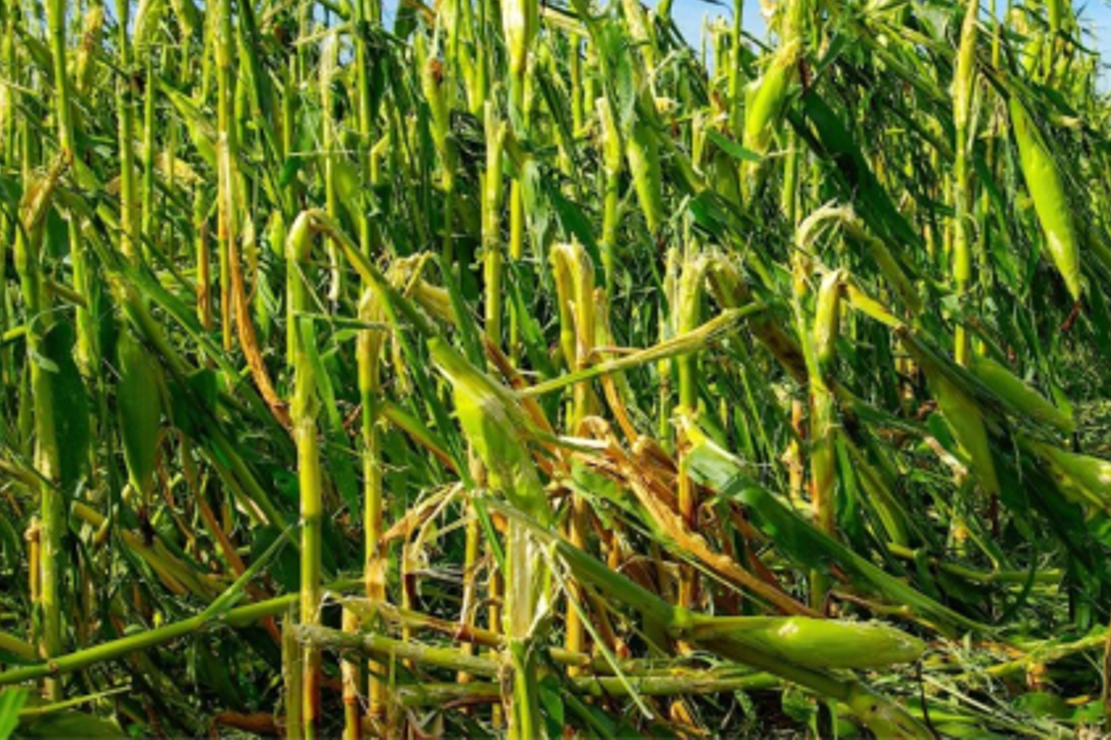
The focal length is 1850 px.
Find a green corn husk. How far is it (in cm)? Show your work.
Location: (814, 641)
Opposite edges: (691, 630), (925, 651)
Size in the image = sqrt((925 - 691)^2 + (651 - 630)^2) = 235 px
Actual size ≈ 25.0 cm
Depth = focal length * actual size / size in the image = 1850 * 25.0 / 235 = 196.8 cm
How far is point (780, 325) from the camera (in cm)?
239.0
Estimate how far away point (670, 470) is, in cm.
220.9
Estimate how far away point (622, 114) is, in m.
2.443
